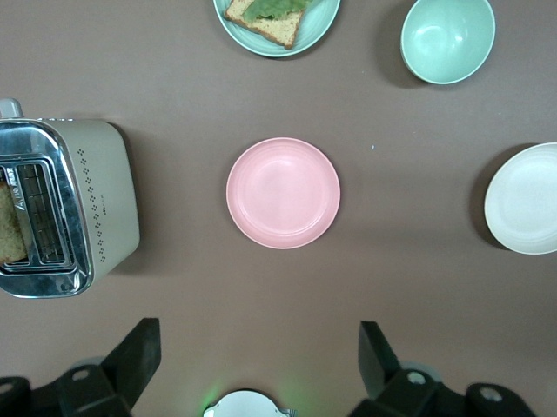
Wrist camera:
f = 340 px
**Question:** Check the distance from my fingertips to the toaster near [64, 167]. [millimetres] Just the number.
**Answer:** 400

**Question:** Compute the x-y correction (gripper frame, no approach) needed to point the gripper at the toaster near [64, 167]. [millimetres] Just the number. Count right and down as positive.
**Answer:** (-271, -97)

